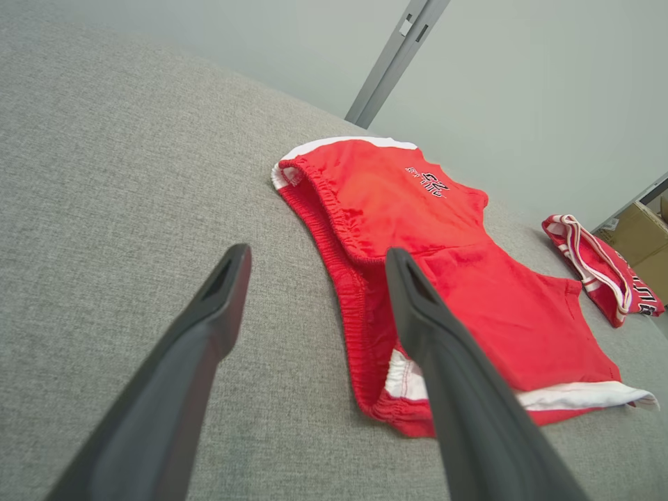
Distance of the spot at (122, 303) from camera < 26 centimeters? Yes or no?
yes

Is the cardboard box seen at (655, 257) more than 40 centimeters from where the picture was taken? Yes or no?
yes

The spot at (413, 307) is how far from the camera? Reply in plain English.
The depth is 9 centimeters.

